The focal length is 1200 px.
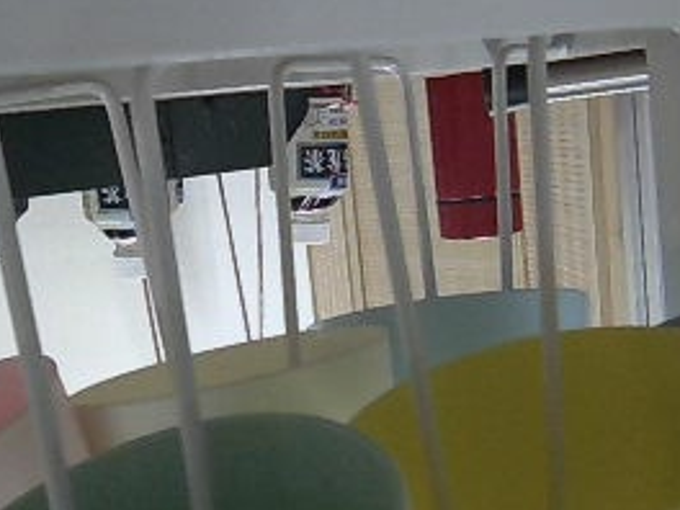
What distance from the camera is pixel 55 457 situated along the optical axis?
16.6 centimetres

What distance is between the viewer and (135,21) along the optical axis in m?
0.141

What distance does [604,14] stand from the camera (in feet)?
0.621

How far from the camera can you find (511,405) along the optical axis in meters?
0.223

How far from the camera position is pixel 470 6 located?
174 millimetres

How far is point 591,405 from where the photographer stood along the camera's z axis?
223mm

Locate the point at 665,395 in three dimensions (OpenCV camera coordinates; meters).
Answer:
(0.057, 0.025, 0.217)

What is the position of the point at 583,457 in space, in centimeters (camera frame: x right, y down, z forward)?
(4.4, 3.7, 22.1)

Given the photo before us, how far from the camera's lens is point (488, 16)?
0.579 feet

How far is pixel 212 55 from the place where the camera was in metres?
0.148

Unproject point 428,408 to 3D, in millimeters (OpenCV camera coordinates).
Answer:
(15, 26, 206)

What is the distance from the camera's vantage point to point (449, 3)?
0.172m

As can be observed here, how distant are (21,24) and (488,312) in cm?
17.5
